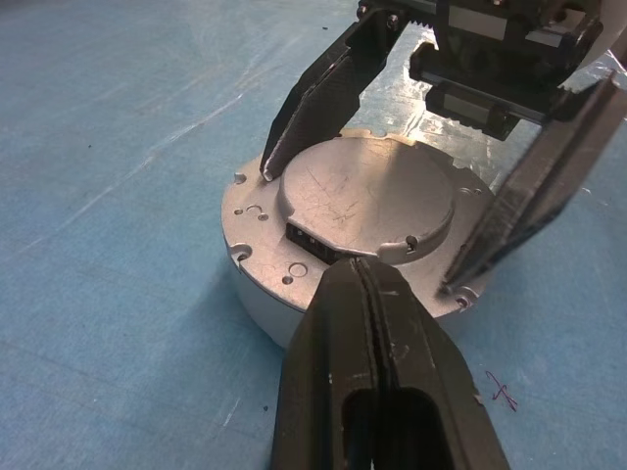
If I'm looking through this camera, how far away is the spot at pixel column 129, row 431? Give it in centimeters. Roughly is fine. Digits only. 12
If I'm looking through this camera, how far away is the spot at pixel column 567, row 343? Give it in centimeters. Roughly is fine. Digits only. 15
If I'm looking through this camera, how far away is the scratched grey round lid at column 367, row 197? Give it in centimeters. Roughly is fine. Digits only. 11
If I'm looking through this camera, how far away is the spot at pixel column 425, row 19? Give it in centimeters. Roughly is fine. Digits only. 14
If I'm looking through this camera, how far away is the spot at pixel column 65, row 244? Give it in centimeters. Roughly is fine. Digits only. 16
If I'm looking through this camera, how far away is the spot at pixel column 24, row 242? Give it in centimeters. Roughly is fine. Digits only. 16
